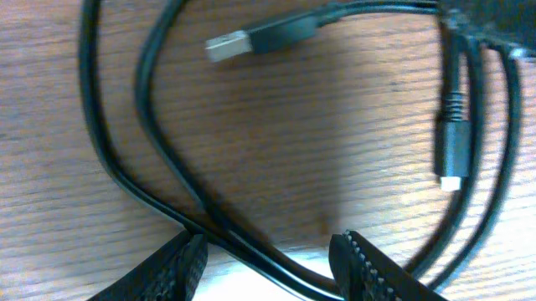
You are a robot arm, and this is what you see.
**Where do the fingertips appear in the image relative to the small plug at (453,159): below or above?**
The fingertips appear below the small plug at (453,159) in the image.

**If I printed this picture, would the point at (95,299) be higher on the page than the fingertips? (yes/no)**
No.

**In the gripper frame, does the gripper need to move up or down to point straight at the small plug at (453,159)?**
Shift up.

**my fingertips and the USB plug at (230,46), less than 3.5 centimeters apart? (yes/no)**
no

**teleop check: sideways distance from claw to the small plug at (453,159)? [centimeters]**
Looks like 7.1 centimeters right.

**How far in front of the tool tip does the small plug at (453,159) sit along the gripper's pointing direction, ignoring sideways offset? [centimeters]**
Looks like 2.1 centimeters.

